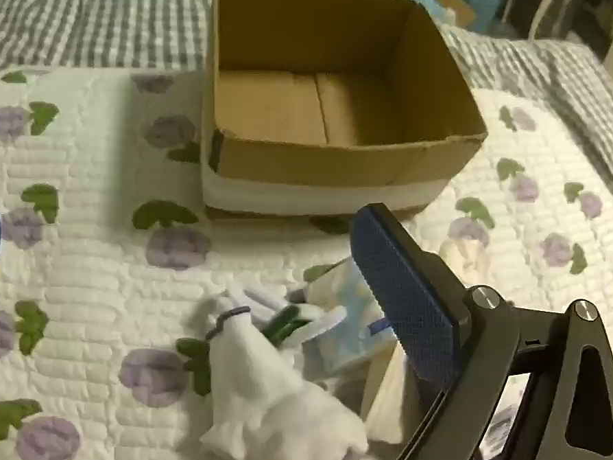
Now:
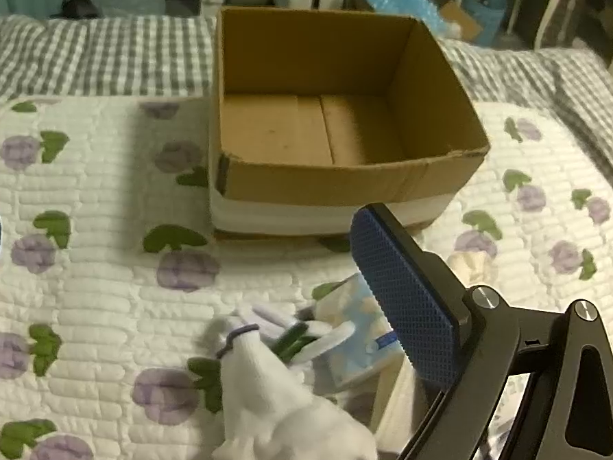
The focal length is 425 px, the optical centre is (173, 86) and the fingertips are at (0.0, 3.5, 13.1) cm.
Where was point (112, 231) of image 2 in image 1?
[102, 206]
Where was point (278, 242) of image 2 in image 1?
[270, 220]
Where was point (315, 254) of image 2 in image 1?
[308, 235]
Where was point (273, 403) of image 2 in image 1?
[264, 387]
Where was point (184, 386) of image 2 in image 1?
[174, 367]
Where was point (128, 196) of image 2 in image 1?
[119, 170]
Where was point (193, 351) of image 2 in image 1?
[182, 332]
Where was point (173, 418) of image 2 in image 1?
[162, 400]
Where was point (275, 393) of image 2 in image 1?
[266, 378]
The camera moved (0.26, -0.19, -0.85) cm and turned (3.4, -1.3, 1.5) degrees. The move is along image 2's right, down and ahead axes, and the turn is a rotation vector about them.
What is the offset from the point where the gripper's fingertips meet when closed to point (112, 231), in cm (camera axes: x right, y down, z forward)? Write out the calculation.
In image 1: (102, 206)
Lens distortion: small
Without the rotation = (102, 206) rotated by (-3.4, 1.3, -1.5) degrees = (114, 235)
Shift in y = 235 − 231 = 4 px, too small to triangulate
Depth by eye ≈ 34.6 cm
Right of the camera ≈ -5.2 cm
Down from the camera ≈ 12.4 cm
From the fingertips = (right, down, depth) − fingertips = (-5.2, 12.4, 34.6) − (0.0, 3.5, 13.1) = (-5.2, 8.9, 21.5) cm
If I closed now, would that point be between the fingertips? no
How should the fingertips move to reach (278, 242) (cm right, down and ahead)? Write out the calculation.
In image 1: (270, 220)
Lens distortion: too large to triangulate
Depth by eye ≈ 33.8 cm
Right of the camera ≈ 9.0 cm
Down from the camera ≈ 13.3 cm
From the fingertips = (right, down, depth) − fingertips = (9.0, 13.3, 33.8) − (0.0, 3.5, 13.1) = (9.0, 9.8, 20.7) cm
If I closed now, would that point be between the fingertips? no
